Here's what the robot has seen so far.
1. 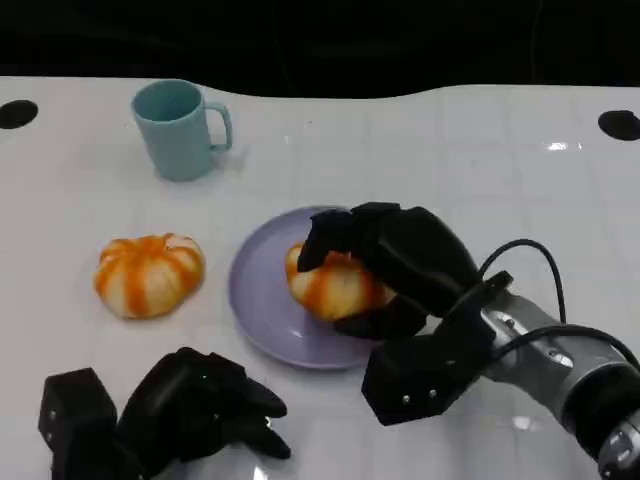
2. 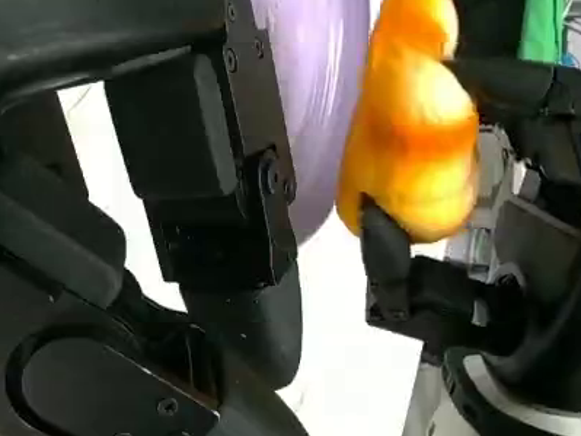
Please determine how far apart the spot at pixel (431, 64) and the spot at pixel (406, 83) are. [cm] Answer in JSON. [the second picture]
{"value_cm": 1.0}
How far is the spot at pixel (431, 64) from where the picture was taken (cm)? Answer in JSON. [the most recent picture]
{"value_cm": 19.1}
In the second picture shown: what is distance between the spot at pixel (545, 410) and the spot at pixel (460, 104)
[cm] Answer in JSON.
{"value_cm": 11.1}
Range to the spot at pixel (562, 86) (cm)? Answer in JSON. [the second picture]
{"value_cm": 19.0}
